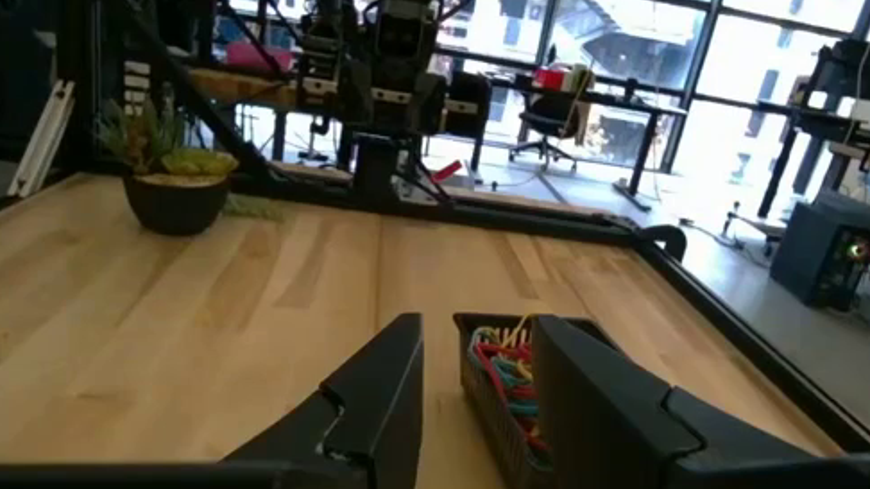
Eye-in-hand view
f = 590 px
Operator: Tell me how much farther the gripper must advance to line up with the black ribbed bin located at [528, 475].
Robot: 14.3 cm
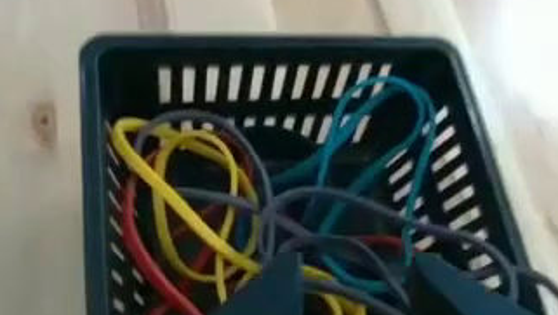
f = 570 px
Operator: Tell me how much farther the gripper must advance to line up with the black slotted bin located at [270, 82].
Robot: 7.8 cm
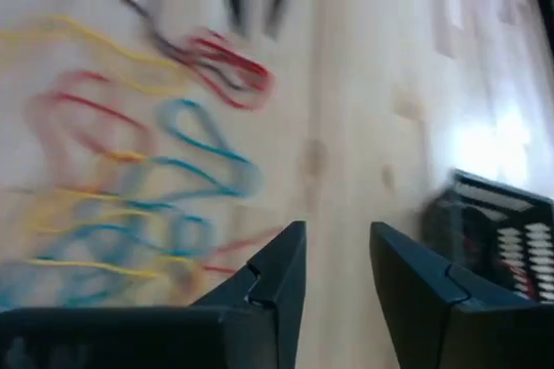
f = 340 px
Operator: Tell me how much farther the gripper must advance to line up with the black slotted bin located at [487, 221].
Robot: 16.7 cm
